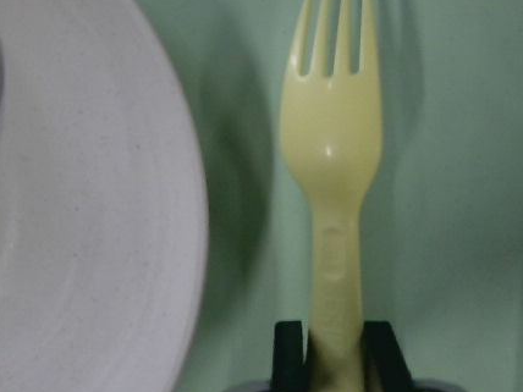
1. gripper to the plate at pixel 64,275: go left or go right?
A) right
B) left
B)
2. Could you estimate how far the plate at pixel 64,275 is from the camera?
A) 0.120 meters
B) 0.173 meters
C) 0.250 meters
B)
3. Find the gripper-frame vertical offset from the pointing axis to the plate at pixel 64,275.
Up by 0.019 meters.
